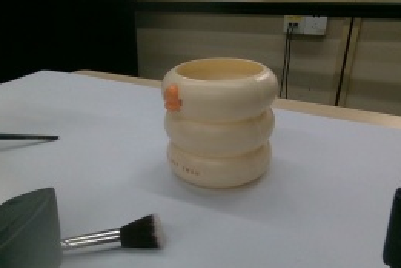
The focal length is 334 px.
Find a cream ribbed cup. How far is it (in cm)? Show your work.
Position in the image: (220, 122)
Edges: (165, 123), (274, 123)
Size in the image = 274 - 165 = 109 px
Physical size ≈ 9.5 cm
Depth = focal length × physical size / size in the image = 334 × 9.5 / 109 = 29.1 cm
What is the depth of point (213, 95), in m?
0.255
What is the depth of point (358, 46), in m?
1.336
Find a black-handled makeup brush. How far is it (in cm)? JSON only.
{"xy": [129, 233], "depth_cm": 24.1}
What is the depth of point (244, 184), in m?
0.311
